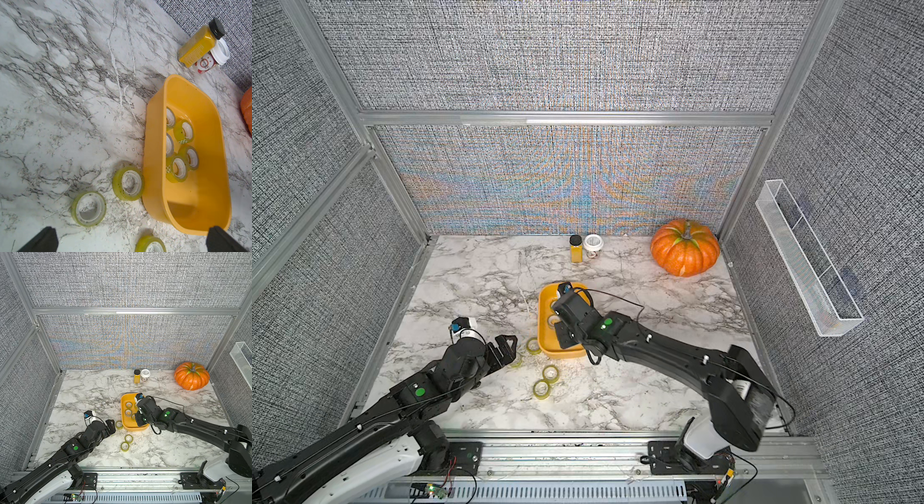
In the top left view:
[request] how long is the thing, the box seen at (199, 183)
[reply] 236 mm
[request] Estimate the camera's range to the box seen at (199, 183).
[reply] 317 mm
